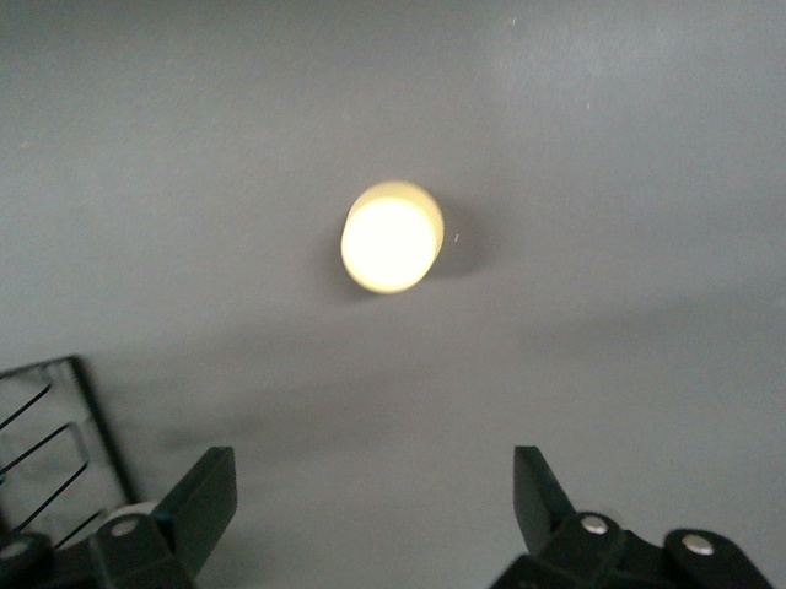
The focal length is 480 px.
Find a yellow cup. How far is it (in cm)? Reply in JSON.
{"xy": [391, 237], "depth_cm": 28.4}
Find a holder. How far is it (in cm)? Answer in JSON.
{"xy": [55, 443], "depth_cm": 41.7}
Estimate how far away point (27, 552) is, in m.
0.098
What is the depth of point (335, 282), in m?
0.381
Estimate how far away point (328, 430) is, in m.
0.412
